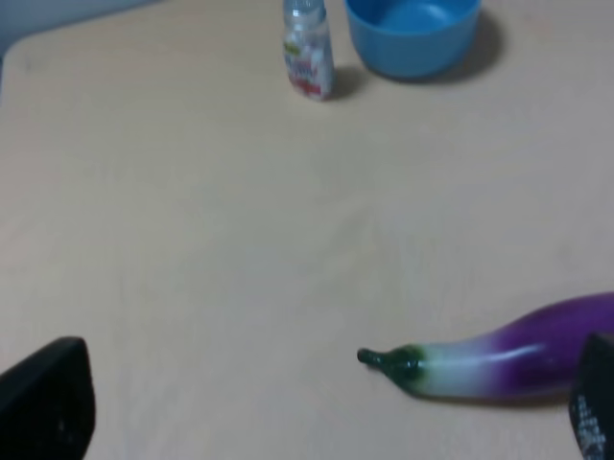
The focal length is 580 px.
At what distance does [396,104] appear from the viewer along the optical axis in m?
0.525

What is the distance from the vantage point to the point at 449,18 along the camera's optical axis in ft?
1.865

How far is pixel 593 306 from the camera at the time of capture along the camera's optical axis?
0.344m

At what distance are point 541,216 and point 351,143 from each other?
0.164 metres

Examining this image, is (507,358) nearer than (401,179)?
Yes

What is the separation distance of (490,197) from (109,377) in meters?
0.301

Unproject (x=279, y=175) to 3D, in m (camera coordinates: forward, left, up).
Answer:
(0.488, 0.022, 0.042)

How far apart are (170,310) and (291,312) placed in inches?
3.47

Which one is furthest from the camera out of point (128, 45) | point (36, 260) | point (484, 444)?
point (128, 45)

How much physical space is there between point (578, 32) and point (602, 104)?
0.107 m

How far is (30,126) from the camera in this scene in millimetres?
573

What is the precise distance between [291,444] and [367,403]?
0.052m

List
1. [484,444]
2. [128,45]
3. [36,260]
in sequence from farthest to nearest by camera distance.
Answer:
[128,45] → [36,260] → [484,444]

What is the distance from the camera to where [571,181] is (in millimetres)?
443

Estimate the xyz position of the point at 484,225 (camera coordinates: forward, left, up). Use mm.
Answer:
(428, -130, 0)

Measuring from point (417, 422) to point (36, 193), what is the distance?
0.371m

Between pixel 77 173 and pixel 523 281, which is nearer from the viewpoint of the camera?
pixel 523 281

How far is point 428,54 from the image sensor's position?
1.621ft

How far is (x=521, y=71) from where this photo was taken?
1.738 feet

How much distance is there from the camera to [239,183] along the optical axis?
0.488 m

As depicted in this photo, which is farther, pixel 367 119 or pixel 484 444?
pixel 367 119

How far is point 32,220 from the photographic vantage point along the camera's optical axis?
0.491 meters

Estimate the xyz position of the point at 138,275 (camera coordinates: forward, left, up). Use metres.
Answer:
(0.443, 0.126, -0.038)
